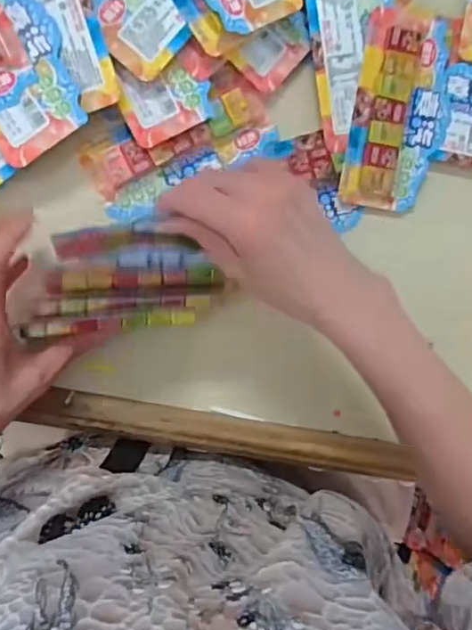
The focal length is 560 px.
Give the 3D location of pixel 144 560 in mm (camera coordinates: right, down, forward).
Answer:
(-42, 110, 253)

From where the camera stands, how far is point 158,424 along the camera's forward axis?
0.414 metres

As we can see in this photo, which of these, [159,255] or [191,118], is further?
[191,118]

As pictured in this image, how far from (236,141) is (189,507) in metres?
0.268

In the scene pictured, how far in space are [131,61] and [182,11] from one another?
53 millimetres

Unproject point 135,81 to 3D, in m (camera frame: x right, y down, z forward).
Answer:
(-0.073, -0.167, 0.393)

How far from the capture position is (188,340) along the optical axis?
43.4cm

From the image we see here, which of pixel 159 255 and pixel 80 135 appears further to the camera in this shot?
pixel 80 135

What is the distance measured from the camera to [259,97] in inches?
16.85

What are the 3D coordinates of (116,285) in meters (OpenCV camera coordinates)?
(-0.084, -0.021, 0.384)

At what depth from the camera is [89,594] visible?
8.75 inches

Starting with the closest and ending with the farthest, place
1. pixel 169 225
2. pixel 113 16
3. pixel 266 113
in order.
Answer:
pixel 169 225 → pixel 113 16 → pixel 266 113

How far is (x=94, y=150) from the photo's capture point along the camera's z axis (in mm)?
408

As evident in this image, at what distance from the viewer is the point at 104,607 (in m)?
0.218

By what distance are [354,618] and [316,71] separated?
14.27 inches

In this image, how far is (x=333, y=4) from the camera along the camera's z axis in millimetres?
419

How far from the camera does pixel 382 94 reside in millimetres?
432

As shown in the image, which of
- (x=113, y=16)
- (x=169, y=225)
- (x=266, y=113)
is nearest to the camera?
(x=169, y=225)

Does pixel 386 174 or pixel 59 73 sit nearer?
pixel 59 73

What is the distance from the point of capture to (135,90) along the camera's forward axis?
39.4cm

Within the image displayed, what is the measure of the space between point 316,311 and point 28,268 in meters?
0.210

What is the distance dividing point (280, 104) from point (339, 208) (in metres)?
0.093

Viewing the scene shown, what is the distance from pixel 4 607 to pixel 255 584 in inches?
3.96
